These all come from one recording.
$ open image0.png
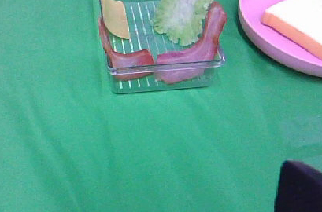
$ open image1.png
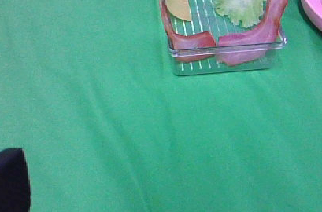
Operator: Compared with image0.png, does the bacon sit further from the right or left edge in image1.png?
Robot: left
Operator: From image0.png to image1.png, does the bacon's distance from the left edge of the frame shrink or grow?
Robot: grow
